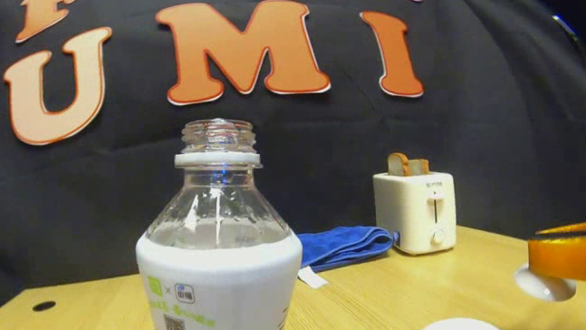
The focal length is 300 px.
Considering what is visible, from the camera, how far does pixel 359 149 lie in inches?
26.39

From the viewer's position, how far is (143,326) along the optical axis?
287 mm

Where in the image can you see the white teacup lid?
[542, 286]

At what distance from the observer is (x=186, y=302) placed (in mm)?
75

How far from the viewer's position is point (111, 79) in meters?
0.512

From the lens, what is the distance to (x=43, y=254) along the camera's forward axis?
0.448 metres

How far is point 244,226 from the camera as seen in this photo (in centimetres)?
8.9

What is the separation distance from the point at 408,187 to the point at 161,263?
517mm

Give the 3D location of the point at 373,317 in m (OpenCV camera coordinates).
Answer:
(0.110, 0.196, 0.296)

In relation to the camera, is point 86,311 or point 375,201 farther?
point 375,201

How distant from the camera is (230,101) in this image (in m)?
0.586

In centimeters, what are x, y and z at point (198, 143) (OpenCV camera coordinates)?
(-3.4, -1.0, 10.2)

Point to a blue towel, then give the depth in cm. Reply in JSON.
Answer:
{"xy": [348, 244], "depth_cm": 52.4}

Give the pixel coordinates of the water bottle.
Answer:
[218,327]

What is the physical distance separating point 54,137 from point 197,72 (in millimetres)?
349

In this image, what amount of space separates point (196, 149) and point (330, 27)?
0.695 meters

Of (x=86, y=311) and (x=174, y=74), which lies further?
(x=174, y=74)

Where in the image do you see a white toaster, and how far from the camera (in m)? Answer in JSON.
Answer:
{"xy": [416, 210], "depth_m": 0.513}

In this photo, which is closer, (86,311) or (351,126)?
(86,311)

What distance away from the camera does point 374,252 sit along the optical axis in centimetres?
51.2

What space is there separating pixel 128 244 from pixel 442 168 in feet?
2.764
